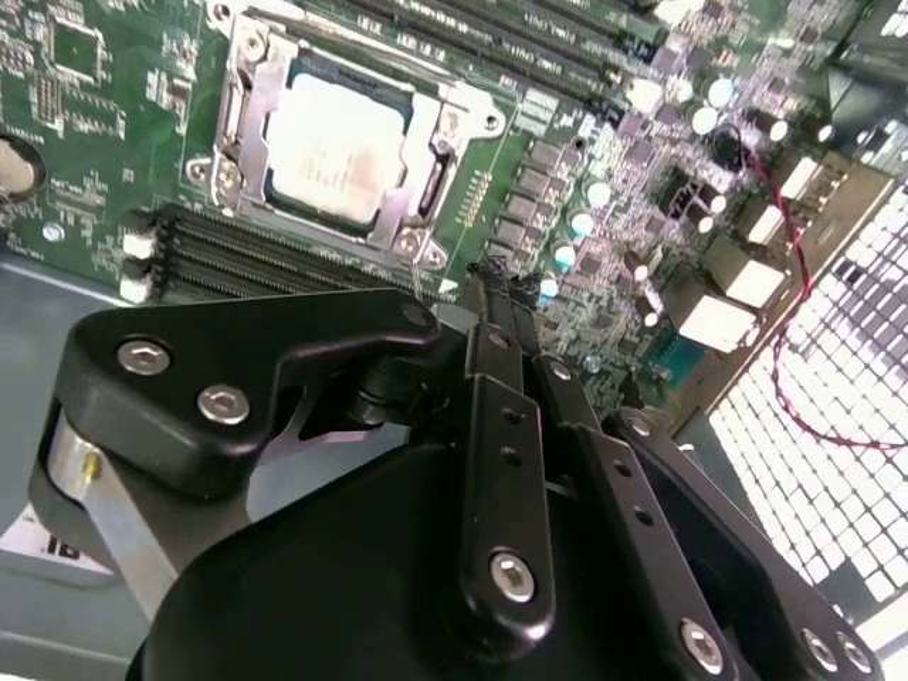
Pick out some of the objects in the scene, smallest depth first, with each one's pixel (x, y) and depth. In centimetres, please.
1. white metal grid: [823, 505], 15.5 cm
2. black memory slot: [495, 51], 18.2 cm
3. green circuit board: [593, 102], 18.7 cm
4. black memory slot: [175, 290], 23.2 cm

